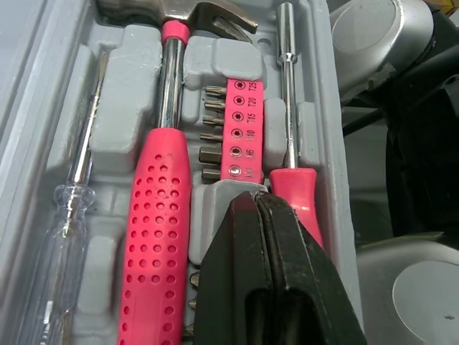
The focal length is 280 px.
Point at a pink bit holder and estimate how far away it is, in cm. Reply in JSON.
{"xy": [244, 129], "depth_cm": 11.5}
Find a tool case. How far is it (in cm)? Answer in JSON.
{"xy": [115, 136], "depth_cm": 10.5}
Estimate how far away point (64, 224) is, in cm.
9.6
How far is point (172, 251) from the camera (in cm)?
9.5
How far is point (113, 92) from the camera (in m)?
0.111
